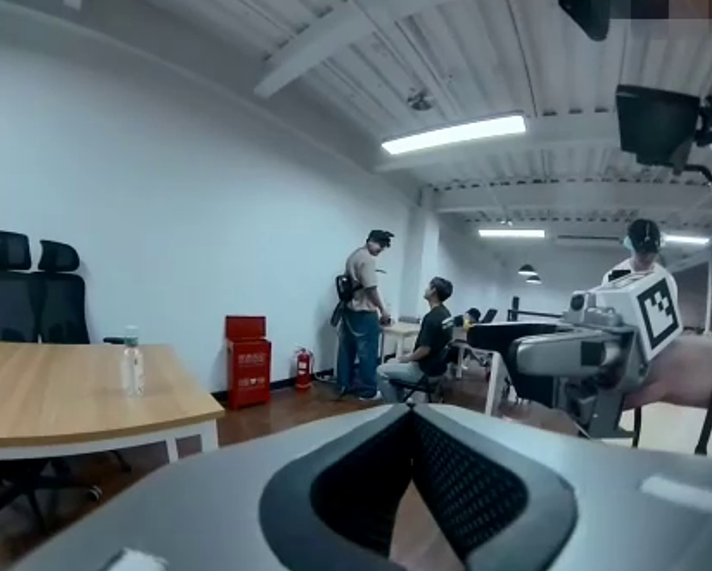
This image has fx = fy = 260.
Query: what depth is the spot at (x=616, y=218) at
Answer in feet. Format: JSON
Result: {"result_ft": 9.7}
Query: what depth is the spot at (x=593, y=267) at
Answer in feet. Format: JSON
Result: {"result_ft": 10.9}
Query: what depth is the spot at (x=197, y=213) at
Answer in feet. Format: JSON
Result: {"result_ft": 5.6}
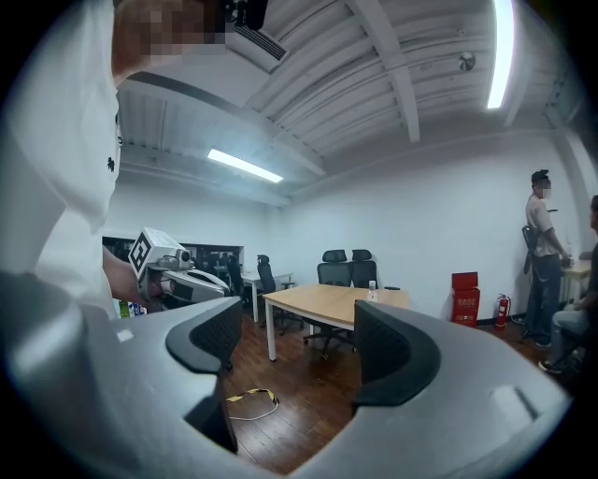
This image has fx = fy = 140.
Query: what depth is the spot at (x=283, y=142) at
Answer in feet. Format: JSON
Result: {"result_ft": 5.2}
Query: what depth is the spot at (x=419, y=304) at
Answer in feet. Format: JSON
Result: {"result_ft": 4.4}
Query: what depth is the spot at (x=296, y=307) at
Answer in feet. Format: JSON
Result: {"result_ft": 3.0}
